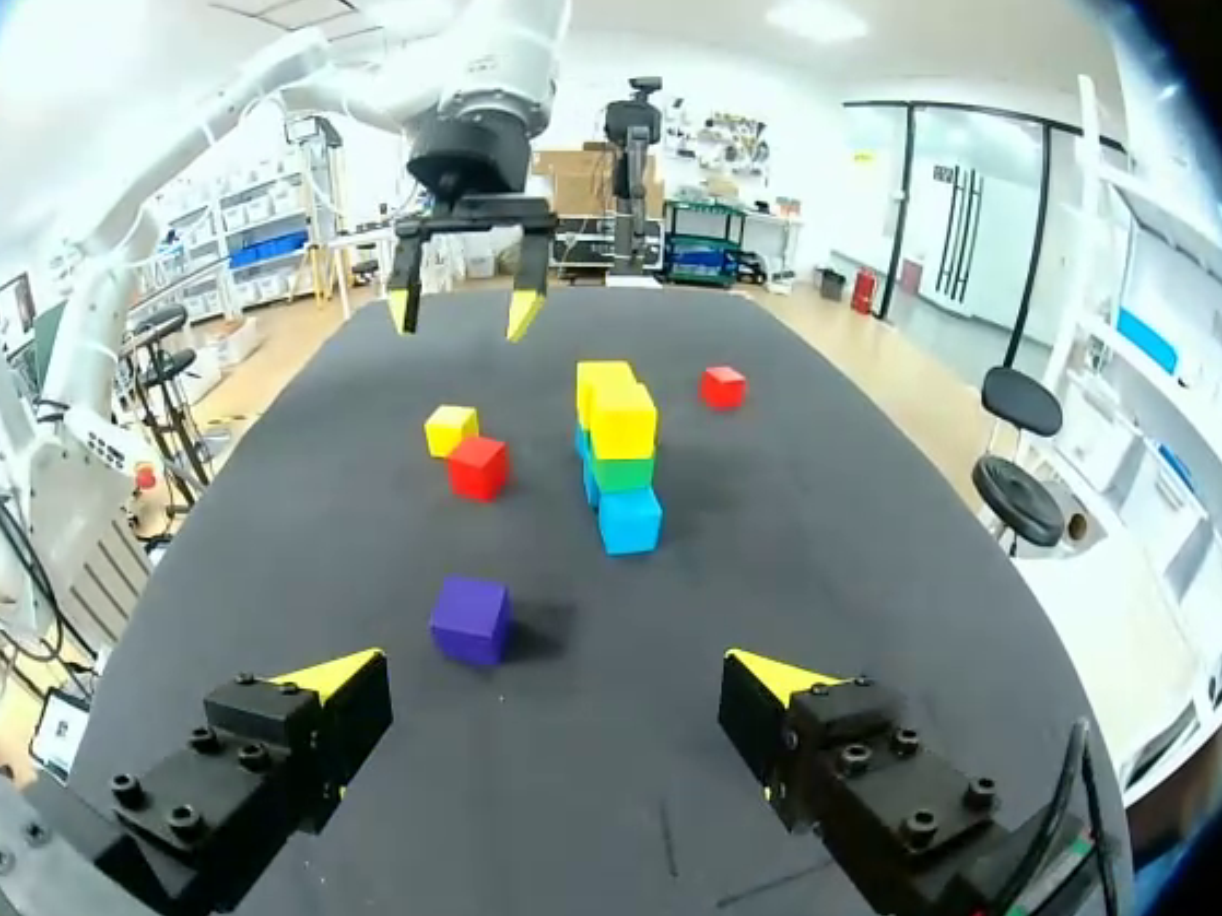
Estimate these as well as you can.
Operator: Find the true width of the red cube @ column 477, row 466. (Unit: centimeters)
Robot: Something like 4.0 centimeters.
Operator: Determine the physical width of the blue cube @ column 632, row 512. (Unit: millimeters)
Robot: 36 millimeters
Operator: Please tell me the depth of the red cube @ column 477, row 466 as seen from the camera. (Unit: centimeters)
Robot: It's 28.8 centimeters away.
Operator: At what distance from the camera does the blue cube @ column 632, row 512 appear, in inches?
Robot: I'd say 10.1 inches.
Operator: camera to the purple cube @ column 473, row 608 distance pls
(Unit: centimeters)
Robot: Somewhere near 20.3 centimeters.
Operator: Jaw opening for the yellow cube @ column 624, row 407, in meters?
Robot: Approximately 0.033 meters.
